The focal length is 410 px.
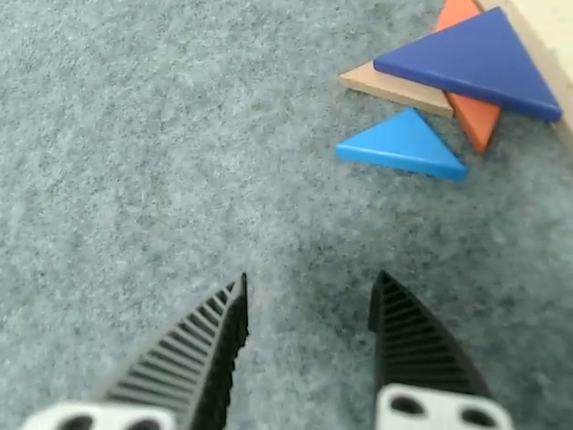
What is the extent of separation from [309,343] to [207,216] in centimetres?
6.4

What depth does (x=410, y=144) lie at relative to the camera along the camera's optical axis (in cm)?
14.0

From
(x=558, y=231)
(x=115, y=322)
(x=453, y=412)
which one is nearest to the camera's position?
(x=453, y=412)

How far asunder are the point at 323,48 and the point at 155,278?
0.386 ft

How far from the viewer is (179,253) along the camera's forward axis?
16.6 centimetres

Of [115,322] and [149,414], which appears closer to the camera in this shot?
[149,414]

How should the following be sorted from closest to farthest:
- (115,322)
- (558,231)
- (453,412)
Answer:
(453,412) < (558,231) < (115,322)

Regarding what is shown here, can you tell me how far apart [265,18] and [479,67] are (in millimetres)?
97

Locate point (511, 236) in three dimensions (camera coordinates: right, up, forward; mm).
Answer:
(75, -8, 131)

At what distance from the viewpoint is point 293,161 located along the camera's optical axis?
6.35 inches

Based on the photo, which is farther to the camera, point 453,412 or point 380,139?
point 380,139

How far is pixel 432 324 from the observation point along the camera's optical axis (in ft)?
0.321

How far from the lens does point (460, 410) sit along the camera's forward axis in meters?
0.070

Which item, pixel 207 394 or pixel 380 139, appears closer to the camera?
pixel 207 394

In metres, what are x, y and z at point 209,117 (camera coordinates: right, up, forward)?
(-0.030, 0.041, 0.179)

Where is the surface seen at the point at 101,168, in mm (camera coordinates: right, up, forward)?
(-82, 19, 190)

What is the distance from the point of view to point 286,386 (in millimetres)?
139

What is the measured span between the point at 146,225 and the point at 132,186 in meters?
0.020

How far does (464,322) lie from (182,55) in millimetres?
164

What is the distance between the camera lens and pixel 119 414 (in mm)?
70

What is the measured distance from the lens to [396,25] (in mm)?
164

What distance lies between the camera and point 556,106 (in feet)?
0.407

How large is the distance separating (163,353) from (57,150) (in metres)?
0.149
